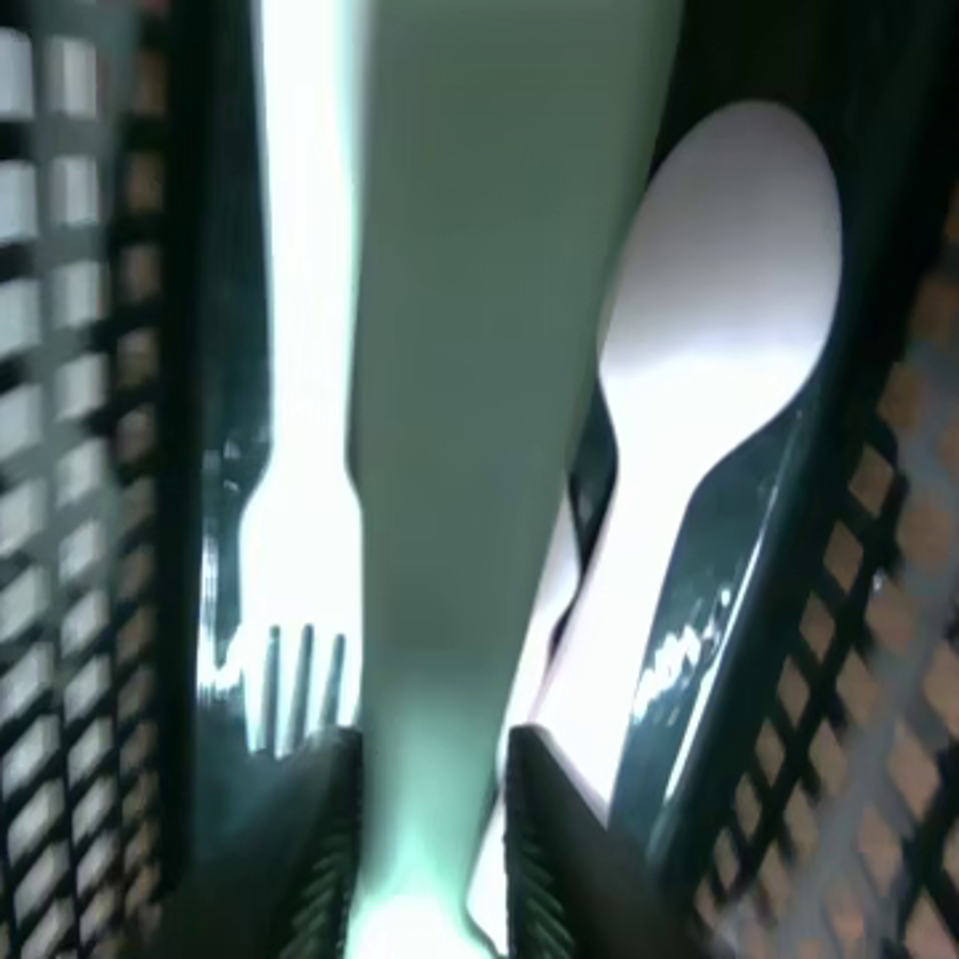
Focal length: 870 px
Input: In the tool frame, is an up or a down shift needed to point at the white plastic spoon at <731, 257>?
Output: up
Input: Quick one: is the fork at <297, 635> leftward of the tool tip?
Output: Yes.
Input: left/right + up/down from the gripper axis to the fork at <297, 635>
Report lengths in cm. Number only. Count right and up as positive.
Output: -2.4, -2.1
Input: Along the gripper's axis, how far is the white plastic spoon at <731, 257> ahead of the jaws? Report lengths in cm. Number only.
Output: 5.6
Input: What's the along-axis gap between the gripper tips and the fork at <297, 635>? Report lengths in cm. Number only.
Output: 6.0
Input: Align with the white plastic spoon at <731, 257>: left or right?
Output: right
